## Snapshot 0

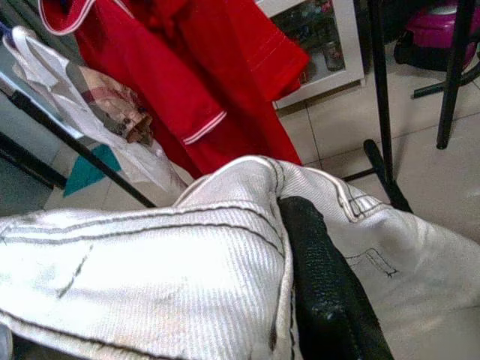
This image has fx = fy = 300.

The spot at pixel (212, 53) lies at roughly 444 mm from the camera.
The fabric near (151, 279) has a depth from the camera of 62 mm.
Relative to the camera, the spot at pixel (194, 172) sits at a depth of 684 mm.
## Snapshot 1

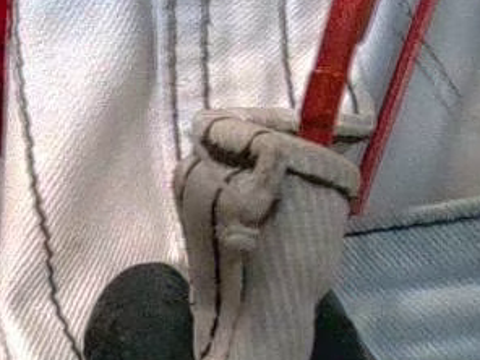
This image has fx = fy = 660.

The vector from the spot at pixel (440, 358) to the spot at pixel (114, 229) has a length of 54 mm.
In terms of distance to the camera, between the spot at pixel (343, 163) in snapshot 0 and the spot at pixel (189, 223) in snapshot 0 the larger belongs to the spot at pixel (343, 163) in snapshot 0.
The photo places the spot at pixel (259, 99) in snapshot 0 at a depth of 489 mm.
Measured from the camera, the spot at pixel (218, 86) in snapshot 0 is 490 mm away.
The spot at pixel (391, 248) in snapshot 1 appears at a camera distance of 99 mm.
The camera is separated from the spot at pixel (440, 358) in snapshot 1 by 103 mm.
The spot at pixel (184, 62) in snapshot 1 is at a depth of 107 mm.
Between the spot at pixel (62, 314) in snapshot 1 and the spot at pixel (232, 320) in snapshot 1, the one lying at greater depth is the spot at pixel (62, 314) in snapshot 1.
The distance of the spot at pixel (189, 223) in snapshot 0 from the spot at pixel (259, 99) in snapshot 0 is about 447 mm.
